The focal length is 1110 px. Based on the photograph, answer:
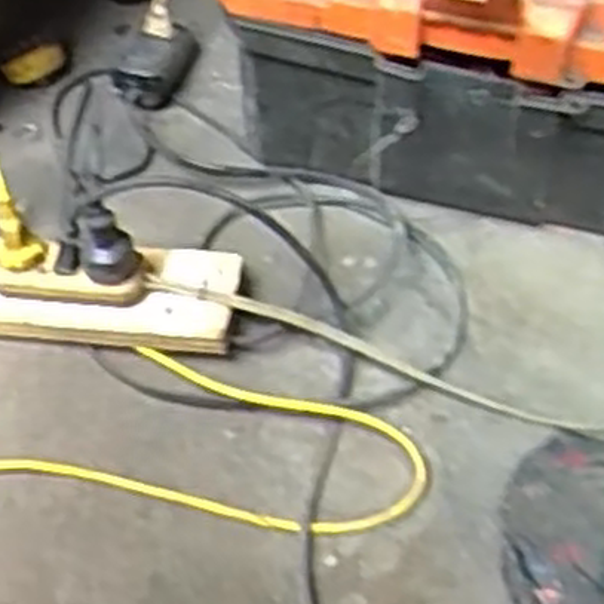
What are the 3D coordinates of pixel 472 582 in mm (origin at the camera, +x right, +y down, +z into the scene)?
(106, 174, 692)

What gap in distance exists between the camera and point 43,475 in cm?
74.6

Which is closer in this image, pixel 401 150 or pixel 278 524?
pixel 278 524

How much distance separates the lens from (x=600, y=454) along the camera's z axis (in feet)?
2.402

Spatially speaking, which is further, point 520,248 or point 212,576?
point 520,248

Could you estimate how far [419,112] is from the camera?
80.8 cm

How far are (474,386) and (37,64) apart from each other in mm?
488

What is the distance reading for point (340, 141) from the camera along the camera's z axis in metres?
0.868

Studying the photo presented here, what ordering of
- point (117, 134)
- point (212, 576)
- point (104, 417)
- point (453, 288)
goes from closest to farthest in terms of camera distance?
point (212, 576), point (104, 417), point (453, 288), point (117, 134)

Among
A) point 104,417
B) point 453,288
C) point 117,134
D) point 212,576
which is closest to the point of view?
point 212,576

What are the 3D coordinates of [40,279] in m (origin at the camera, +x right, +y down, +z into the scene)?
(-0.188, -0.016, 0.797)

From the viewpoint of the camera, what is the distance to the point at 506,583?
2.263 ft

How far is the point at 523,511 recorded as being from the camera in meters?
0.717

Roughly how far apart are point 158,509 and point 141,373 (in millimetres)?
109

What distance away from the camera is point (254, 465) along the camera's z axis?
748 mm

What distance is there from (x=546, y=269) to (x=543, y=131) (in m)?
0.130

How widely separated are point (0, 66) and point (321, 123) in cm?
30.0

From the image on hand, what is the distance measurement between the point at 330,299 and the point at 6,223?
23.9 centimetres

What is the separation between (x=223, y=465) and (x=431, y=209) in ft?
0.908

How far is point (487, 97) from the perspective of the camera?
2.514 ft

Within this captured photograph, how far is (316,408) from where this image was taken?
0.769 metres

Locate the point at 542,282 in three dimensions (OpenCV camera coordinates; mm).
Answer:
(180, -14, 844)

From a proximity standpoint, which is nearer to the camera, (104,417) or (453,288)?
(104,417)
